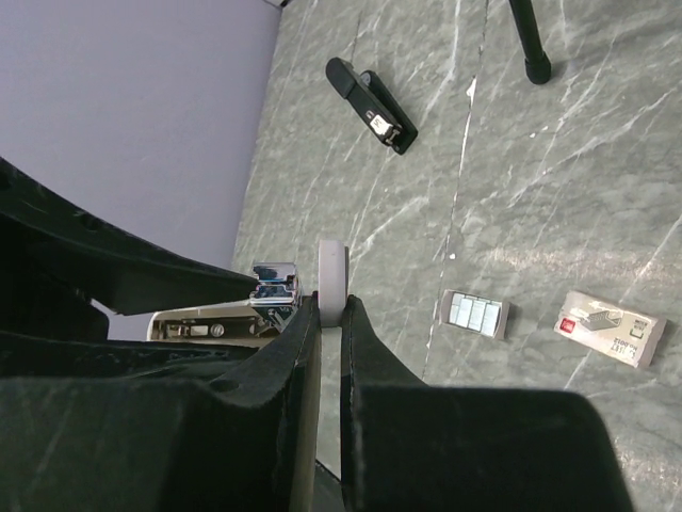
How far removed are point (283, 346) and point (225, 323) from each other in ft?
0.413

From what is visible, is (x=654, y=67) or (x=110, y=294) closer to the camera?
(x=110, y=294)

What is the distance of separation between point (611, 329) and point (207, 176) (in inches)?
28.07

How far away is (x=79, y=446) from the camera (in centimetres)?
3.1

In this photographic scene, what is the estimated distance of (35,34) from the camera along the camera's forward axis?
630 millimetres

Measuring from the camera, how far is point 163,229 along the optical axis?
0.754 metres

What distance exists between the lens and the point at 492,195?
1.186ft

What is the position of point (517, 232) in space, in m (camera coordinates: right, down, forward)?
(0.136, -0.018, 0.338)

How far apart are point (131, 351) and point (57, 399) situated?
0.449ft

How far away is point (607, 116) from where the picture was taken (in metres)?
0.296

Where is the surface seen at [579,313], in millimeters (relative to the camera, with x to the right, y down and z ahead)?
(152, 39, 274)

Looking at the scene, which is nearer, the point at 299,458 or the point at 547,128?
the point at 299,458

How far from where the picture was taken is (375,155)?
0.501m

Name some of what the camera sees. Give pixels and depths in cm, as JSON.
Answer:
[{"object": "small tan-and-white box", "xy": [615, 328], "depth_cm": 25.5}, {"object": "chrome magazine", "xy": [272, 286], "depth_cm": 15.6}, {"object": "staples", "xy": [475, 314], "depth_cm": 34.2}]

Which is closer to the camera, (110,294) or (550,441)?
(550,441)

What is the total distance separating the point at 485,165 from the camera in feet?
1.225

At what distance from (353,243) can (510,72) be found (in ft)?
0.804

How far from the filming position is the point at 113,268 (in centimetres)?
17.1
